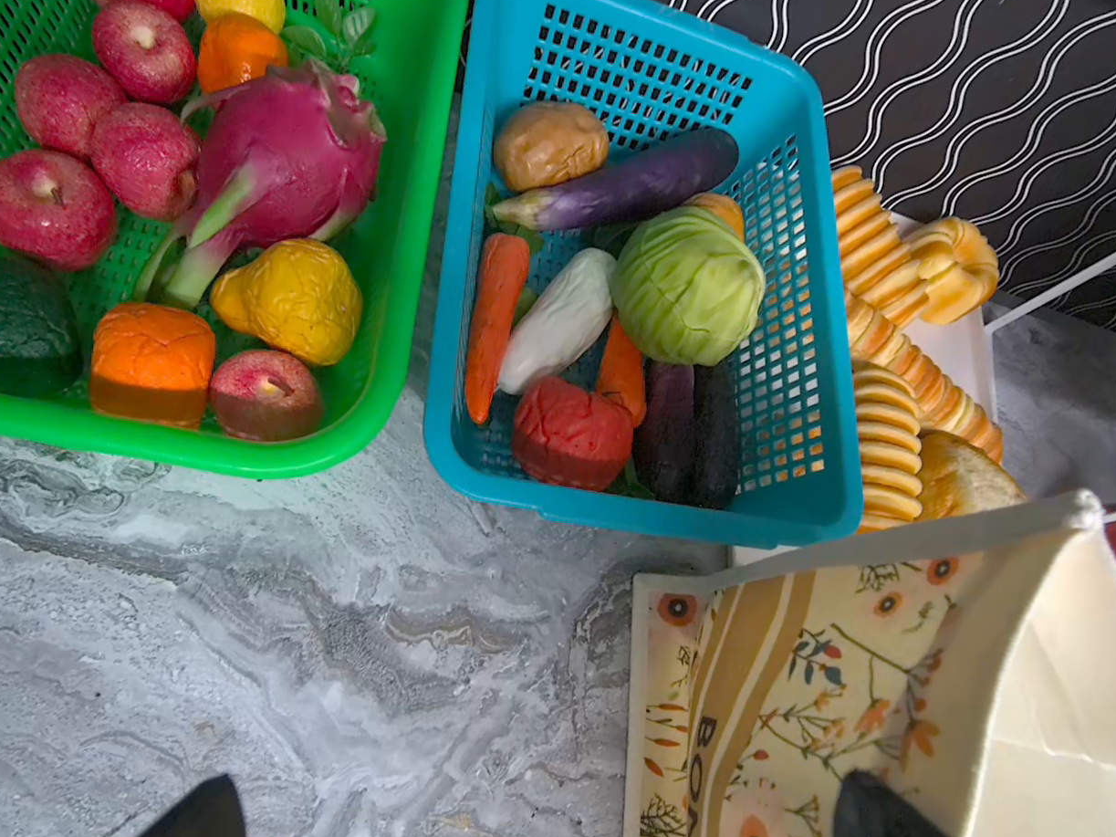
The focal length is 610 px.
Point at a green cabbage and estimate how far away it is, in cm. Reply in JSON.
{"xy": [687, 286], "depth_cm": 37.2}
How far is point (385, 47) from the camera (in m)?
0.45
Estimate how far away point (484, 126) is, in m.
0.38
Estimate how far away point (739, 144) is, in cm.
50.1
